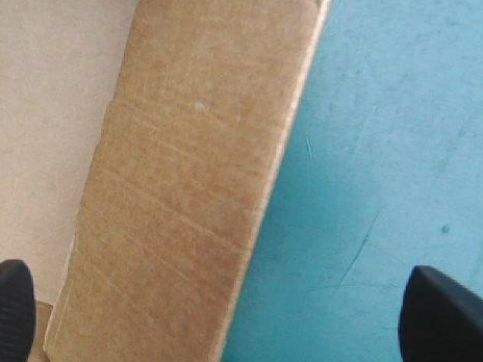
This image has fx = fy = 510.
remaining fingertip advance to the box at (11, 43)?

6.6in or so.

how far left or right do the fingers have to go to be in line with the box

Estimate: 4.2in left.

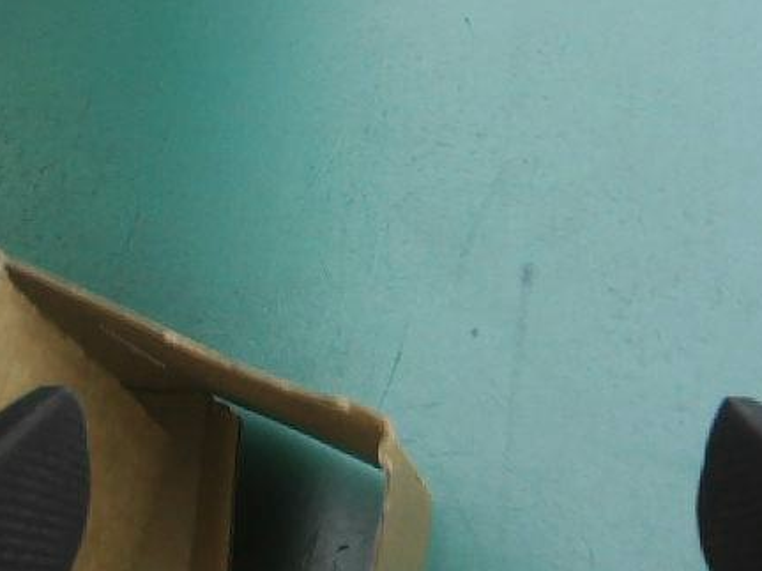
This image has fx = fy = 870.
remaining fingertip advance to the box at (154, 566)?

7.2in or so.

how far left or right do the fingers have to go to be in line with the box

Estimate: 3.8in left.

